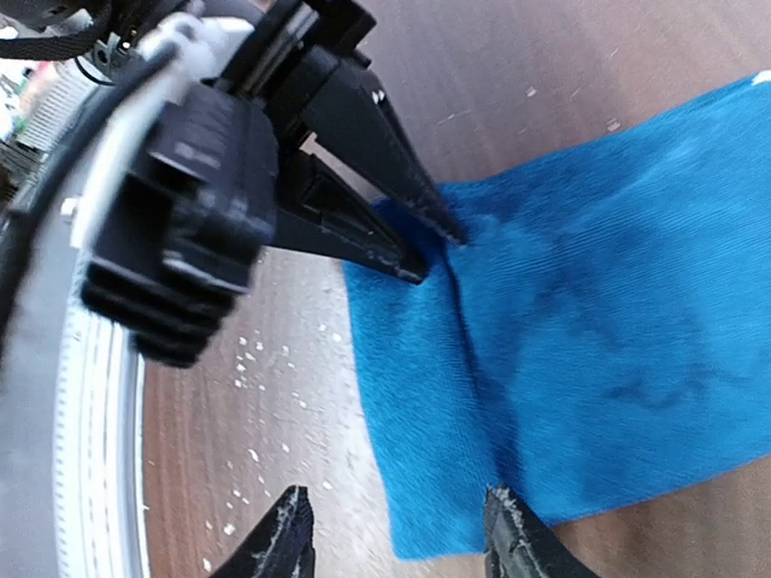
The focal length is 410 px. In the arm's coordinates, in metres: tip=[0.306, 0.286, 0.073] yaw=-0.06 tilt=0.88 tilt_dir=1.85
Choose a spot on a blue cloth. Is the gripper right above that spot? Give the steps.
Blue cloth: at (576, 358)
Spot straight below the gripper: (443, 489)
Offset right in the image: about 0.049 m
Offset up in the image: about 0.042 m
Image right, in the arm's axes = (cos(yaw), sin(yaw)) = (cos(-0.06), sin(-0.06)) = (0.998, -0.060)
Image up, in the arm's axes = (-sin(yaw), cos(yaw)) = (0.060, 0.998)
Move = offset right * image right + offset up * image up = 0.049 * (0.998, -0.060) + 0.042 * (0.060, 0.998) = (0.051, 0.039) m
Goal = tip + move = (0.306, 0.286) + (0.051, 0.039) = (0.357, 0.325) m
Distance to move = sqrt(0.051^2 + 0.039^2) = 0.064 m
Lined up (within 0.02 m)? 0.064 >= 0.02, so no
